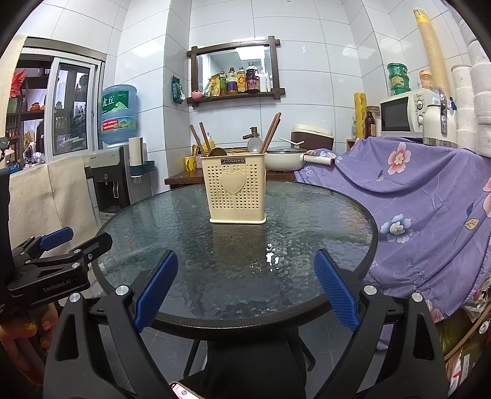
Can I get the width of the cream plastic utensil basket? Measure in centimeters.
13.2
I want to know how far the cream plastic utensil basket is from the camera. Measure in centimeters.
40.5
